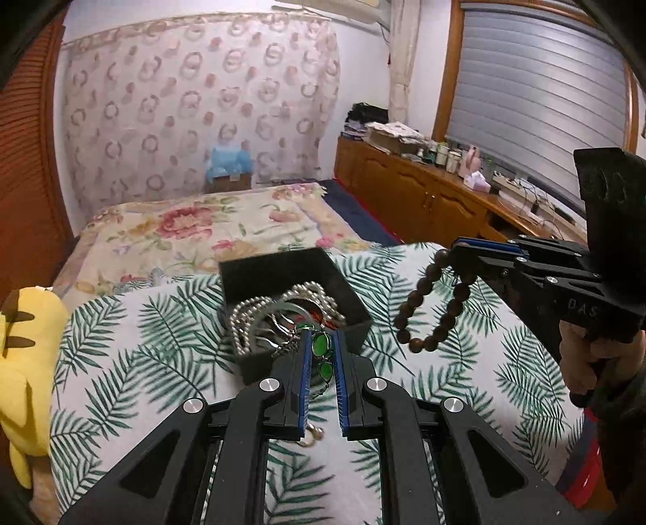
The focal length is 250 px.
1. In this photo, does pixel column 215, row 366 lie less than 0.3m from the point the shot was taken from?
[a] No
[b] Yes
[b]
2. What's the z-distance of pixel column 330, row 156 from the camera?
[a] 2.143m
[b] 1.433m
[a]
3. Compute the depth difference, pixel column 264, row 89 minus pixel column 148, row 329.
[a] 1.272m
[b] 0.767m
[a]
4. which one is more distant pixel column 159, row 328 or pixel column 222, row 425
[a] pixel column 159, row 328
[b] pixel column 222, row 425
[a]
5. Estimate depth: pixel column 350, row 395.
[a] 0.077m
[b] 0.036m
[a]
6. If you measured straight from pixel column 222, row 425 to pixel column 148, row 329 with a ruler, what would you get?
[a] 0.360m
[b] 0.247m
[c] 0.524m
[b]
